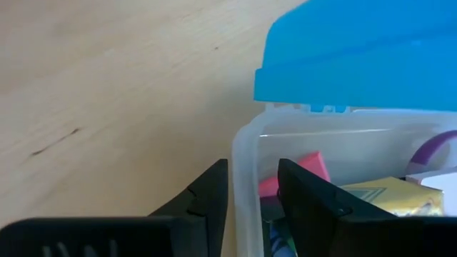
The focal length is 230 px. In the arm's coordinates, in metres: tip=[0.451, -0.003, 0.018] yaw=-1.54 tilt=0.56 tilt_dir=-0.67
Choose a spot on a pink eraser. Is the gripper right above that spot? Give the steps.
Pink eraser: pixel (311, 163)
Spot straight below the gripper: (237, 168)
Offset right in the picture ≈ 0.043 m
Offset up in the picture ≈ 0.002 m
Picture right, in the arm's axes = (cos(yaw), sin(yaw)) = (cos(-1.54), sin(-1.54)) = (0.031, -1.000)
Picture up, in the arm's axes = (-sin(yaw), cos(yaw)) = (1.000, 0.031)
Move = offset right × picture right + offset up × picture up = 0.043 × (0.031, -1.000) + 0.002 × (1.000, 0.031) = (0.003, -0.043) m
Target = tip + move = (0.451, -0.003) + (0.003, -0.043) = (0.454, -0.046) m
Length of the move = √(0.003² + (-0.043)²) = 0.043 m
Lined up (within 0.02 m)? 0.043 ≥ 0.02, so no
